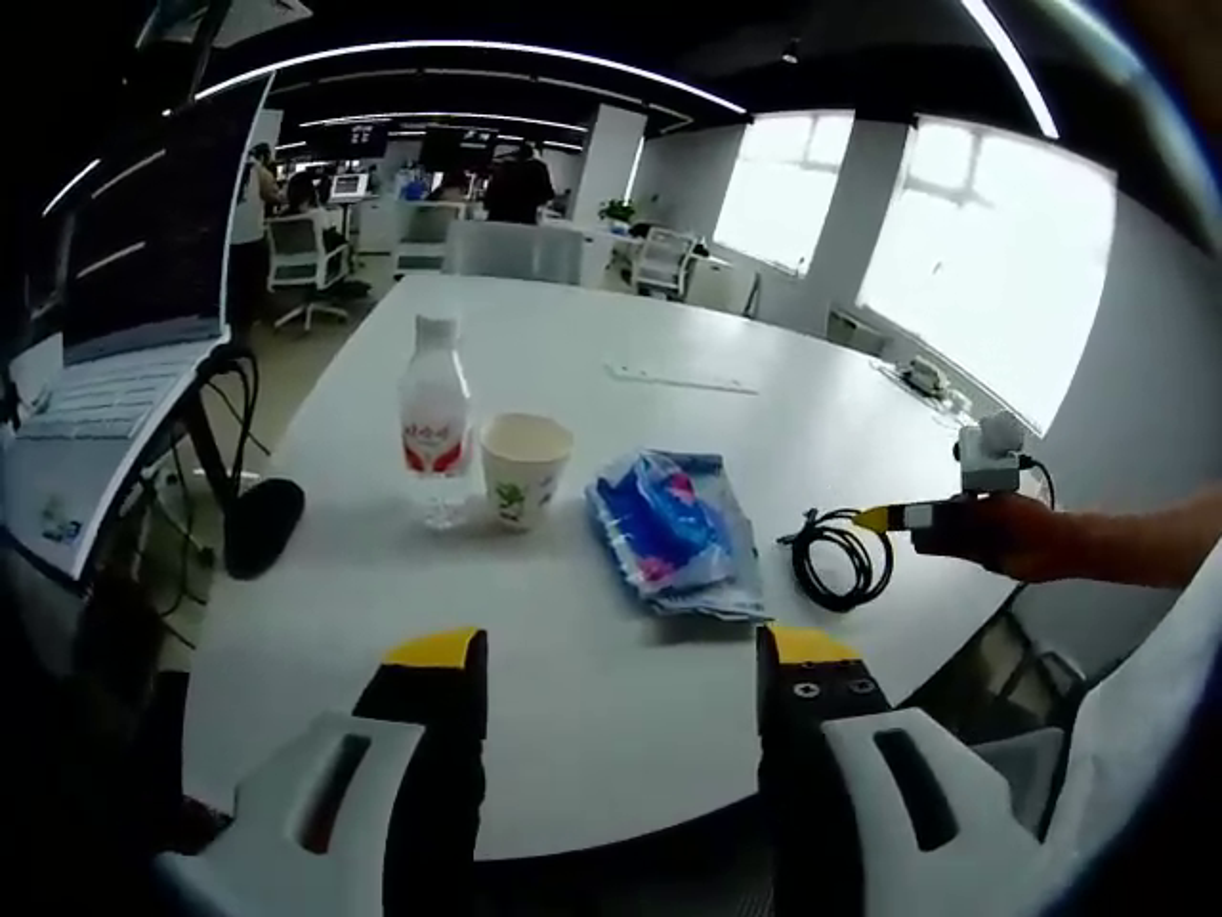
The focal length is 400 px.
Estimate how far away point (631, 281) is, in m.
3.401
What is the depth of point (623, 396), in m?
0.586
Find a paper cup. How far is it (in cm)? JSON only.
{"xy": [527, 447], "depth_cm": 32.0}
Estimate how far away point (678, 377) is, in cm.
70.1
